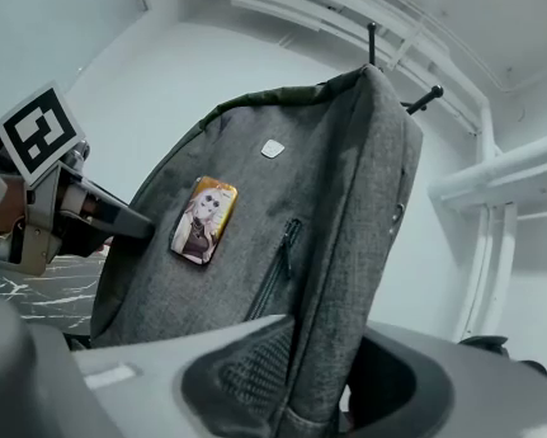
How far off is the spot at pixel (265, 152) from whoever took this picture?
7.2 inches
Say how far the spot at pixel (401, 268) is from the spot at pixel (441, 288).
18.0 inches
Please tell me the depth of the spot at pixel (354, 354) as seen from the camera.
2.9 inches
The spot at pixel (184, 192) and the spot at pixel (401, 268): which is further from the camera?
the spot at pixel (401, 268)
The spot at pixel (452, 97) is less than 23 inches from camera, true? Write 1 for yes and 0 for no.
0
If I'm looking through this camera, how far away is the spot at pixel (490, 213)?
31.2 inches
